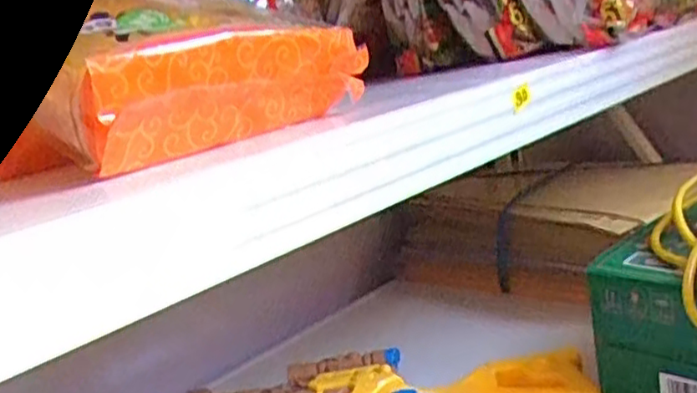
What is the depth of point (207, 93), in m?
0.367
